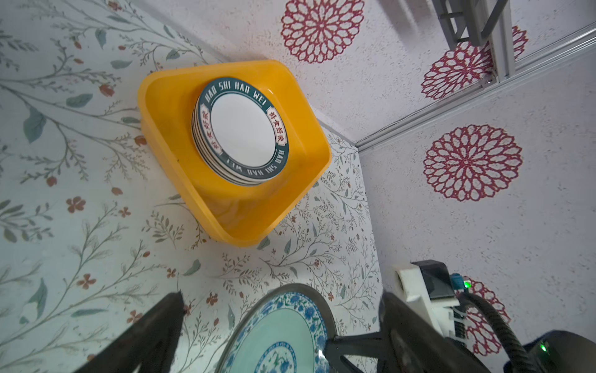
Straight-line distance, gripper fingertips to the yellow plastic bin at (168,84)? 30.2 centimeters
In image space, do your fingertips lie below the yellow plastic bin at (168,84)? yes
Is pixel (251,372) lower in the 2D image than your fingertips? yes
